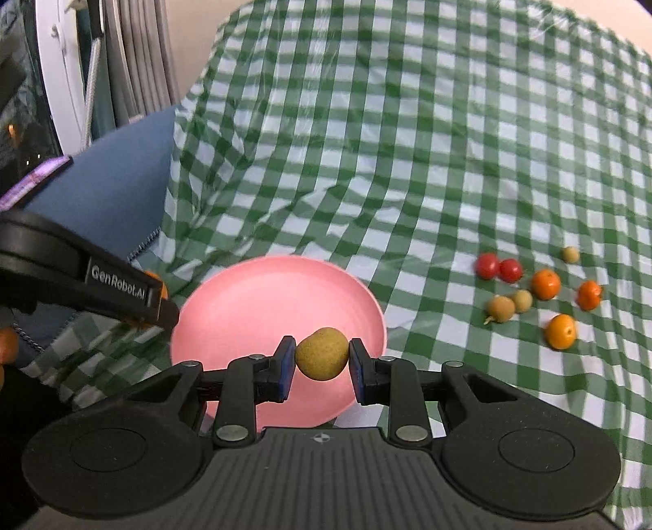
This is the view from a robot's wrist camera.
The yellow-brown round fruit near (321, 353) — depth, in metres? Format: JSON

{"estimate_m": 0.134}

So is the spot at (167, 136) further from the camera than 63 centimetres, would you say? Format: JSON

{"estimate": false}

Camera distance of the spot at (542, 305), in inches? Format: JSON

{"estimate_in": 12.0}

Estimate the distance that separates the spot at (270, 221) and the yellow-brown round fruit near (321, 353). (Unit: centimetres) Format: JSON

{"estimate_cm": 31.3}

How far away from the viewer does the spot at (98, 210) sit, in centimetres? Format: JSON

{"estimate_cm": 27.7}

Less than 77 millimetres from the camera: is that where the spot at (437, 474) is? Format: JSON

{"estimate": true}

